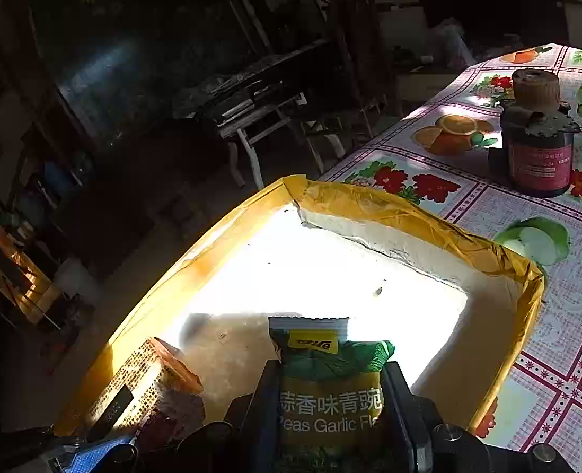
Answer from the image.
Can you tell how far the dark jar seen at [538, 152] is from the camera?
16.9cm.
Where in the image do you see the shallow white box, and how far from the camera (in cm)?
[387, 205], 18.4cm
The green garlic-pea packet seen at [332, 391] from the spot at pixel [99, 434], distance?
15.3cm.
